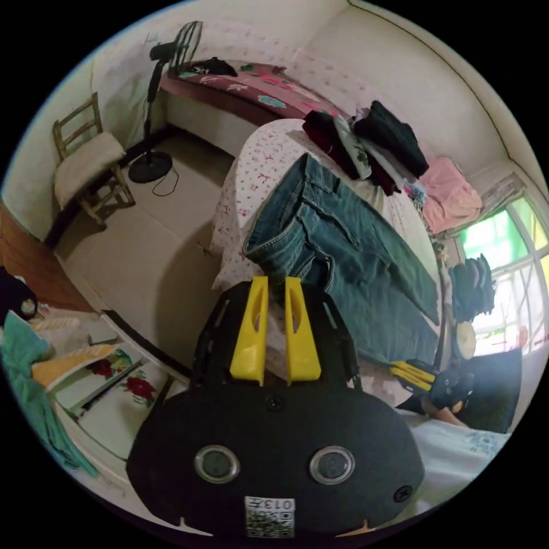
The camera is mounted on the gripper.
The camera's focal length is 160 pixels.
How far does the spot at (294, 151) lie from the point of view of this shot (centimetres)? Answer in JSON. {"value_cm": 40.6}
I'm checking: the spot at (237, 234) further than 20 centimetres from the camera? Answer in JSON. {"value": true}
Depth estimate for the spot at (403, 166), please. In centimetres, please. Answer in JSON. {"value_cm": 37.2}
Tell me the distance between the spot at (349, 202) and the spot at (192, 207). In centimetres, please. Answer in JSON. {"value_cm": 110.2}
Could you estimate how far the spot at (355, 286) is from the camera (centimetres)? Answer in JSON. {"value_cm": 34.3}
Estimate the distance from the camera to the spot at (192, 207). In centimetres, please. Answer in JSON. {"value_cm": 104.1}
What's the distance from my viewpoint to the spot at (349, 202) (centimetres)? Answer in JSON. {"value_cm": 40.7}
